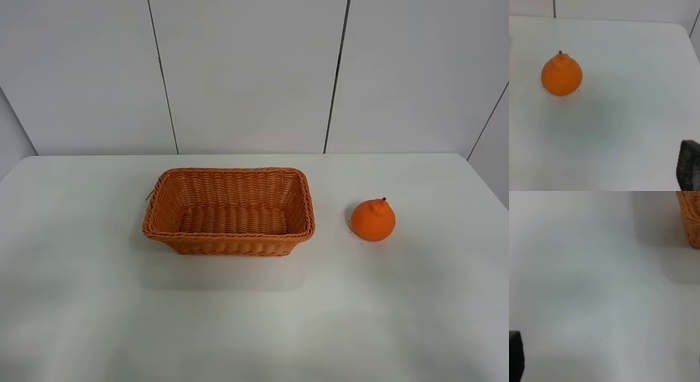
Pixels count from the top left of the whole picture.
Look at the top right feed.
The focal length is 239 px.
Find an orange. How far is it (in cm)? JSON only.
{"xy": [561, 75], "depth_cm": 44.9}
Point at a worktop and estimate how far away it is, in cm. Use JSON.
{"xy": [630, 119], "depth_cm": 44.8}
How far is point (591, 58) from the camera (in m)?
0.570
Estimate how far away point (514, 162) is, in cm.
40.0
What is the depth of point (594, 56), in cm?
57.5
